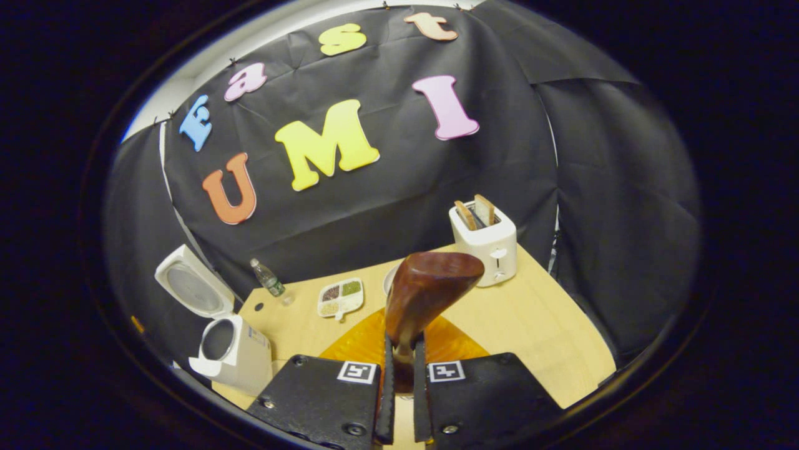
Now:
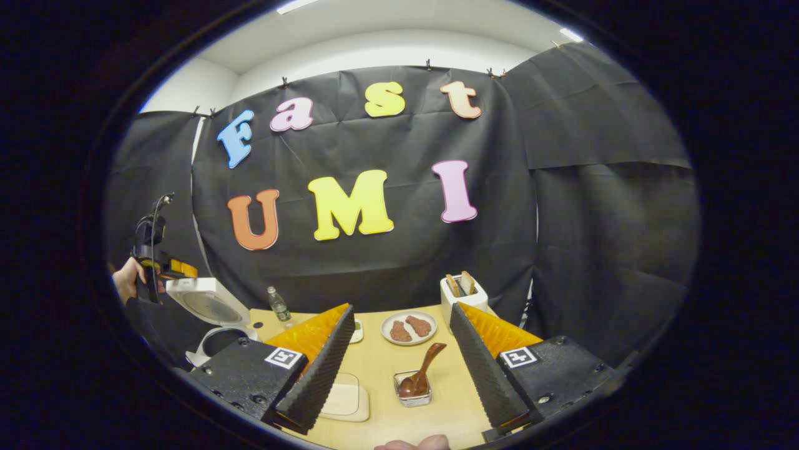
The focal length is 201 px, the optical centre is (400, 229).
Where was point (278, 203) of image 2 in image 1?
[248, 165]
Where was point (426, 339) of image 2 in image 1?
hidden
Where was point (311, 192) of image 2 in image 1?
[280, 143]
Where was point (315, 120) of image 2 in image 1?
[269, 77]
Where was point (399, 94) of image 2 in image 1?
[358, 31]
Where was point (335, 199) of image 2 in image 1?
[306, 142]
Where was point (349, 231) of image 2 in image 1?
[330, 171]
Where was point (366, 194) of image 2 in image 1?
[339, 127]
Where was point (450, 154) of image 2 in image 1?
[431, 72]
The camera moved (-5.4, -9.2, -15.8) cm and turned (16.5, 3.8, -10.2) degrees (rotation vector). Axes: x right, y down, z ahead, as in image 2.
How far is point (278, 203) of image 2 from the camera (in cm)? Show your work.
Same point in image 1: (248, 165)
Lens distortion: too large to triangulate
Depth ≈ 80.9 cm
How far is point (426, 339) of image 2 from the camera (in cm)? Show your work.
Same point in image 1: hidden, so can't triangulate
Depth ≈ 57.0 cm
